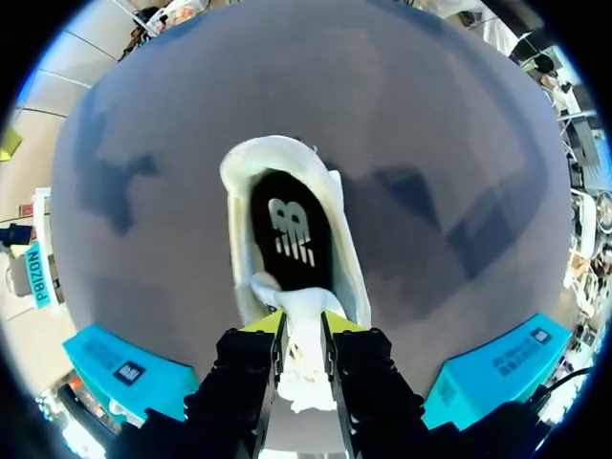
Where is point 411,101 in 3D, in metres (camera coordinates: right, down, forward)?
(0.127, -0.157, 0.177)

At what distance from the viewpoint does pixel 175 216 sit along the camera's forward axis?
20.8 centimetres

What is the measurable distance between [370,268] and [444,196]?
0.398ft

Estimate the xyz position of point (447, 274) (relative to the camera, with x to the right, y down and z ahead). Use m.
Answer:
(0.175, 0.050, 0.200)

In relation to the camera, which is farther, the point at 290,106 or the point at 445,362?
the point at 445,362

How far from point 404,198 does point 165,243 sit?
0.938 feet

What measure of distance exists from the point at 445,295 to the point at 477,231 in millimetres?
94

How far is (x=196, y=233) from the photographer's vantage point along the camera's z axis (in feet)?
0.686

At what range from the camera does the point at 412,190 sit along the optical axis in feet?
0.628

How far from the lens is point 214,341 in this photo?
0.749 ft

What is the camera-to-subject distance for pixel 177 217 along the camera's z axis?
20.8cm

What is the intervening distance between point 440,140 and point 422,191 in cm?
7.4

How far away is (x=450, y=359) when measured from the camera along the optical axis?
0.215 metres

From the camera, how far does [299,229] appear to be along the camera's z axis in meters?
0.161

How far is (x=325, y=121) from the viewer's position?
0.614 feet

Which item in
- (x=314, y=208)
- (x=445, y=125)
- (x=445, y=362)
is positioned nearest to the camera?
(x=314, y=208)

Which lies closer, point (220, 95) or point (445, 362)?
point (220, 95)

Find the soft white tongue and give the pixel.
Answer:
(303, 316)
